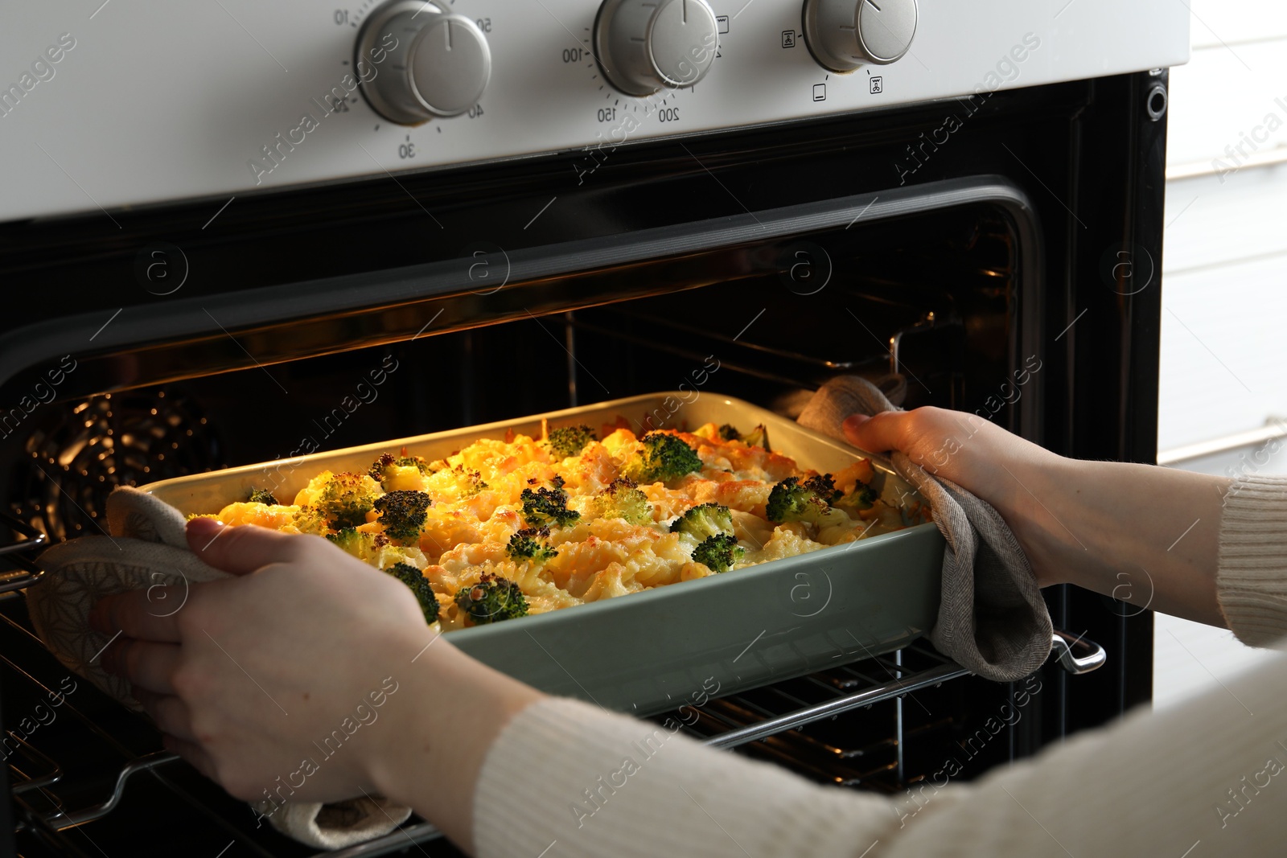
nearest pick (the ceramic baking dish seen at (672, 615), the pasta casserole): the ceramic baking dish
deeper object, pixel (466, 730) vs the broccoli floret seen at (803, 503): the broccoli floret seen at (803, 503)
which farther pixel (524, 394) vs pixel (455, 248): pixel (524, 394)
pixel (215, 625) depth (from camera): 61.9 cm
